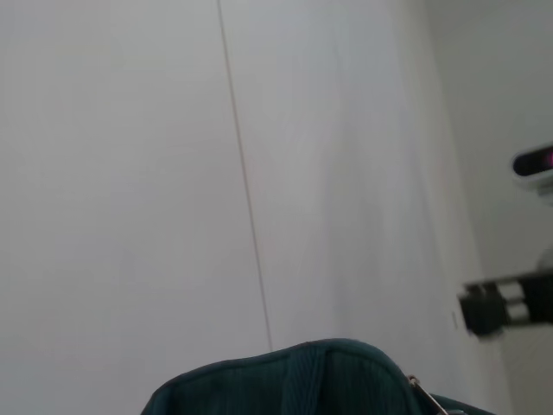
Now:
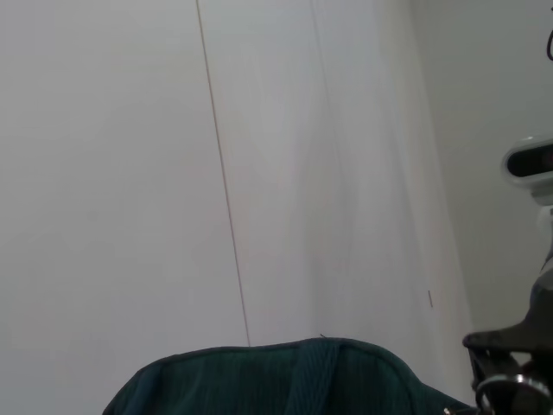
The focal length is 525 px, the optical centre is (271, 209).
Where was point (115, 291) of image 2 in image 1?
[150, 317]
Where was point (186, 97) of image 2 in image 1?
[213, 129]
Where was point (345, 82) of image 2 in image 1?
[365, 108]
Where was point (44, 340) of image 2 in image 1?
[85, 364]
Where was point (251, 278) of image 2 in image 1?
[277, 303]
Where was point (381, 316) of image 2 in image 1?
[407, 339]
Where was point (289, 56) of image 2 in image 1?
[310, 86]
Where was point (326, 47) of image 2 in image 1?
[346, 75]
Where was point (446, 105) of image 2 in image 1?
[467, 126]
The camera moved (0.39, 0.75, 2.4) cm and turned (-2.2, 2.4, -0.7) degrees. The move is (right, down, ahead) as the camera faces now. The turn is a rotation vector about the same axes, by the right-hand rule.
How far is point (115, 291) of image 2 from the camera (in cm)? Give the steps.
In image 1: (150, 317)
Lens distortion: small
With the camera's turn undone = (150, 317) rotated by (2.2, -2.4, 0.7) degrees = (126, 296)
Shift in x = 126 - 115 = 11 px
Pixels from centre = 126 - 271 = -145 px
Depth = (focal length * move right - pixels from centre * move ahead) / shift = (525 * 0.39 - (-145) * 2.4) / 11 = (204.75 - (-348)) / 11 = 552.75 / 11 = 50.2 cm
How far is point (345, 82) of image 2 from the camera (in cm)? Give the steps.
In image 1: (365, 108)
Lens distortion: small
With the camera's turn undone = (365, 108) rotated by (2.2, -2.4, 0.7) degrees = (344, 89)
Shift in y = 89 - 82 = 7 px, too small to triangulate
Depth: about 108.3 cm
